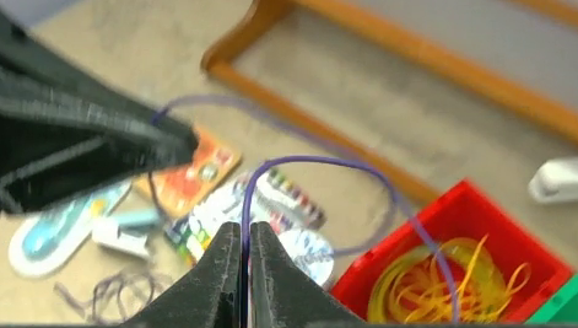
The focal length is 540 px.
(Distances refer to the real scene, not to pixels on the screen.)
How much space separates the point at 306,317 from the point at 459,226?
1.536ft

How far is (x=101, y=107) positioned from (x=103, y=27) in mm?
594

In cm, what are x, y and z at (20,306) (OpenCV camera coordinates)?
(-26.8, 14.2, 50.7)

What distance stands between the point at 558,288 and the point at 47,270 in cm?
47.4

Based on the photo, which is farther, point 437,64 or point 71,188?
point 437,64

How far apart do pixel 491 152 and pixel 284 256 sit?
21.75 inches

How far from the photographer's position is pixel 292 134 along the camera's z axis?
63.2 centimetres

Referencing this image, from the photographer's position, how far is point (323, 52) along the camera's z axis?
0.709 meters

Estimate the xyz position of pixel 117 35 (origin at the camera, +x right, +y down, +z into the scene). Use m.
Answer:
(-0.240, -0.179, 0.729)

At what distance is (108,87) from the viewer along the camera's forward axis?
20.9cm

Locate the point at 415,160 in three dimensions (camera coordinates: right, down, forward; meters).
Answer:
(0.141, -0.004, 0.612)

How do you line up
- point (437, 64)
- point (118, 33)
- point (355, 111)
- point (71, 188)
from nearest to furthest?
point (71, 188), point (437, 64), point (355, 111), point (118, 33)

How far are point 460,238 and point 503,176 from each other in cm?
12.0

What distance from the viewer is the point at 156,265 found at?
0.534m

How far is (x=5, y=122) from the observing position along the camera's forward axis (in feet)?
0.649

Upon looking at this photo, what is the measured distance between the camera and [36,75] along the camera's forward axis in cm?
19.7

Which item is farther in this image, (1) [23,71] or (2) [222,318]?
(1) [23,71]

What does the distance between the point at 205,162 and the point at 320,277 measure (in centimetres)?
20.8

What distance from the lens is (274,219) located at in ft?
1.808

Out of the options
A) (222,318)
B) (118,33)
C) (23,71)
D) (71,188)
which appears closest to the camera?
(222,318)

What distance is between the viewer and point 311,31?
2.400 feet

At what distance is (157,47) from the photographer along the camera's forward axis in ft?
2.350
